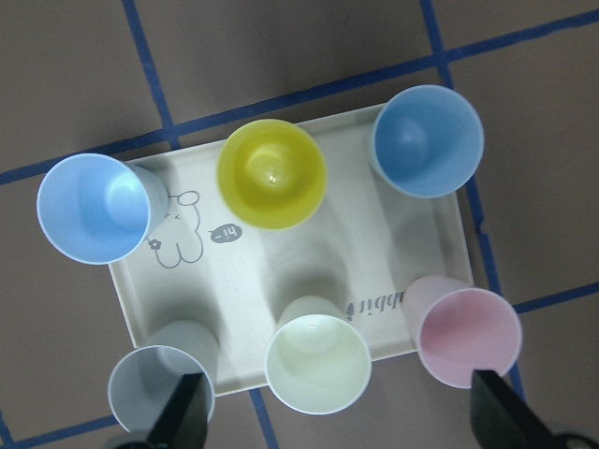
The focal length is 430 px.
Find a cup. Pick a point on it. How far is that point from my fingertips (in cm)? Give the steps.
Where the fingertips would meet: at (335, 381), depth ≈ 16.0 cm
Cup: at (100, 203), depth ≈ 35.2 cm
Forward = object depth - fingertip depth = 35.2 - 16.0 = 19.2 cm
Right of the fingertips ≈ -17.6 cm
Down from the fingertips ≈ -7.6 cm
Distance = √(forward² + right² + down²) = √(19.2² + (-17.6)² + (-7.6)²) = 27.1 cm
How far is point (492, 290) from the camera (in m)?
0.402
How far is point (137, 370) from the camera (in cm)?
34.8
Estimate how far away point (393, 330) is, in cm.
39.8
